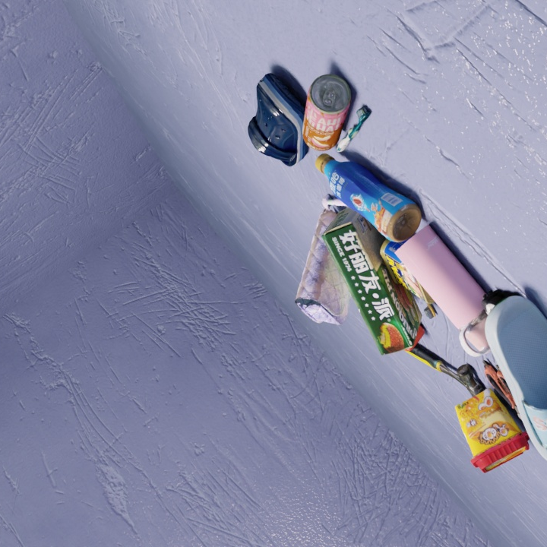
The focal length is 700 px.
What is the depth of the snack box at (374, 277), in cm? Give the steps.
Edge pixels: (339, 212), (408, 349)
True size across the view ~ 25.9 cm
Size in the image = sqrt((408 - 339)**2 + (349 - 212)**2) = 153 px
Depth = focal length * true size / size in the image = 700 * 25.9 / 153 = 118.5 cm
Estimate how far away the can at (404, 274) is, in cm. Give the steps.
Edge pixels: (396, 242), (426, 304)
True size across the view ~ 11.0 cm
Size in the image = sqrt((426 - 396)**2 + (304 - 242)**2) = 69 px
Depth = focal length * true size / size in the image = 700 * 11.0 / 69 = 111.6 cm
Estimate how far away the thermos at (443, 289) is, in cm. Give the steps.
Edge pixels: (408, 239), (488, 351)
True size across the view ~ 19.8 cm
Size in the image = sqrt((488 - 408)**2 + (351 - 239)**2) = 138 px
Depth = focal length * true size / size in the image = 700 * 19.8 / 138 = 100.4 cm
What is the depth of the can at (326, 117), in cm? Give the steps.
Edge pixels: (334, 74), (319, 151)
True size across the view ~ 11.0 cm
Size in the image = sqrt((334 - 319)**2 + (151 - 74)**2) = 78 px
Depth = focal length * true size / size in the image = 700 * 11.0 / 78 = 98.7 cm
